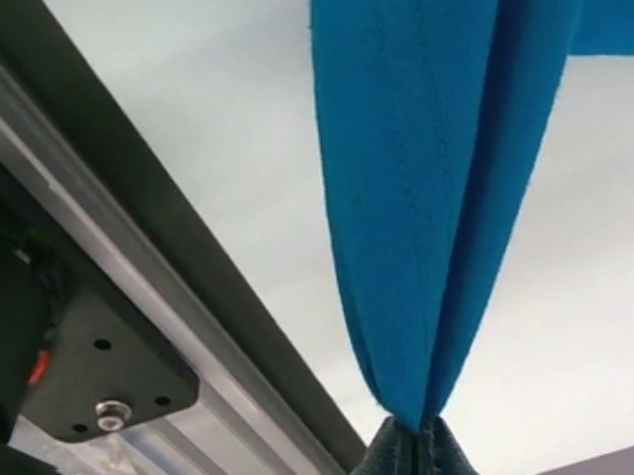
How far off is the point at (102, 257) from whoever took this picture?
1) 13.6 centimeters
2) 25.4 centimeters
2
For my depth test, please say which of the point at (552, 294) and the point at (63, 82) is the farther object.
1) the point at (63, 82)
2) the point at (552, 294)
2
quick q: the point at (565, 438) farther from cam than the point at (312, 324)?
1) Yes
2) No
1
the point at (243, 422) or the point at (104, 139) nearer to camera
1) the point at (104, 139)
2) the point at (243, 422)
1
